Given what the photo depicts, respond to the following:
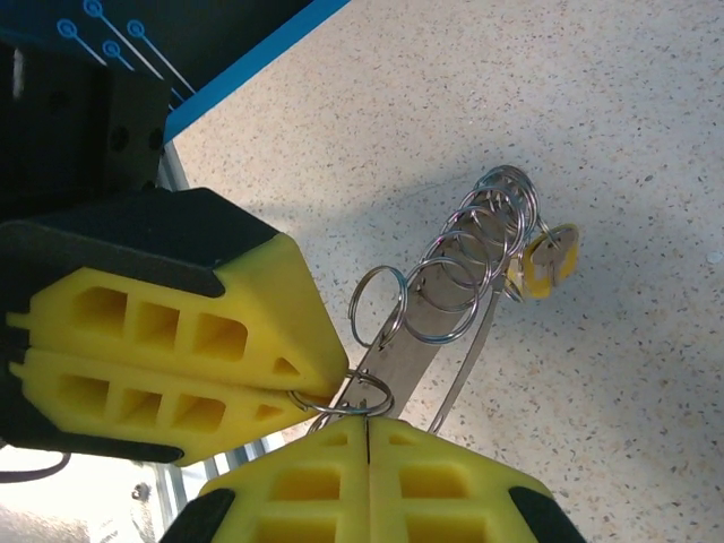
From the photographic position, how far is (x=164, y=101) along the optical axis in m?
0.124

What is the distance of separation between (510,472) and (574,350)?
213mm

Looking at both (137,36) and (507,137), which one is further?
(137,36)

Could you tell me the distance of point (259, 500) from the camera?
0.201ft

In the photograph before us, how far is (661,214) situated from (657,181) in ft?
0.080

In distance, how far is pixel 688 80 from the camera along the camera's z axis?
0.980ft

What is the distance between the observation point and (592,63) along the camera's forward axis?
33.6 cm

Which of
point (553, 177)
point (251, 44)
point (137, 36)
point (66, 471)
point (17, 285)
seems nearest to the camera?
point (17, 285)

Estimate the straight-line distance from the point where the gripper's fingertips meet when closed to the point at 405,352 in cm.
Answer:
3.1

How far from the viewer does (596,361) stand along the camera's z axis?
248 mm

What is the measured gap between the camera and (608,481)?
0.222 meters

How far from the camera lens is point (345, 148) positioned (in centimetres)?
40.4

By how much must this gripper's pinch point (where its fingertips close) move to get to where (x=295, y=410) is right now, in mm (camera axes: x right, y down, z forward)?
(-17, -5, 6)

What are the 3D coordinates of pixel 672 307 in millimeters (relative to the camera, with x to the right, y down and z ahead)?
(172, 17, 244)

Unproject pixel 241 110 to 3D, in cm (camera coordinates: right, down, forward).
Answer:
(-13.8, -18.7, 49.8)

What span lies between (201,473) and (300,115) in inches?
13.31

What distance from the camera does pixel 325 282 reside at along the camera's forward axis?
1.140 feet

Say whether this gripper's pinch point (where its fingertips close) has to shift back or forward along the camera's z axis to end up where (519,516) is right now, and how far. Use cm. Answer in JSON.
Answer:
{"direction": "back", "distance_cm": 3.7}

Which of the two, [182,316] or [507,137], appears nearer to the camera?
[182,316]

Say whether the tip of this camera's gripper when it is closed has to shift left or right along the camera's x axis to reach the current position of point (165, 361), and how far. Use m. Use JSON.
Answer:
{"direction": "left", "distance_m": 0.042}

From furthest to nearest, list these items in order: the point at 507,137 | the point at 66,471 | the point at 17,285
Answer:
the point at 66,471
the point at 507,137
the point at 17,285

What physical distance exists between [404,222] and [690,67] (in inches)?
8.79

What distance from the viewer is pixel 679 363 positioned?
0.232 meters

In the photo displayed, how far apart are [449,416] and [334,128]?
285 millimetres

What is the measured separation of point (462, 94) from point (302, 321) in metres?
0.337

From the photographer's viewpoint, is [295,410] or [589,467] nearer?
[295,410]

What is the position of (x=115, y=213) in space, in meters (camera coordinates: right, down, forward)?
(-0.051, -0.013, 0.090)
